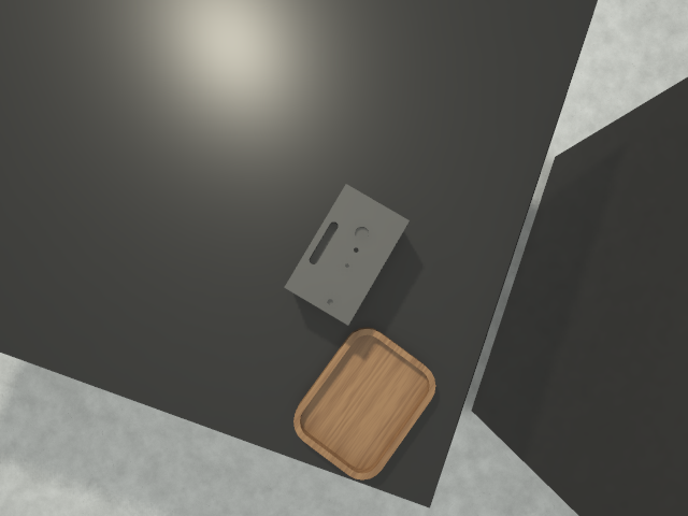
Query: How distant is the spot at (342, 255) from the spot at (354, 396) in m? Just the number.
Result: 0.179
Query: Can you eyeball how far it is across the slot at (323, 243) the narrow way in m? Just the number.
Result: 0.010
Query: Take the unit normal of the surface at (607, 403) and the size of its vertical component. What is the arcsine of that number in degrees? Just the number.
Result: 0
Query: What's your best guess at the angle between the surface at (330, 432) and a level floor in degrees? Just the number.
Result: 0
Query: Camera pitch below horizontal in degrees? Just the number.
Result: 87
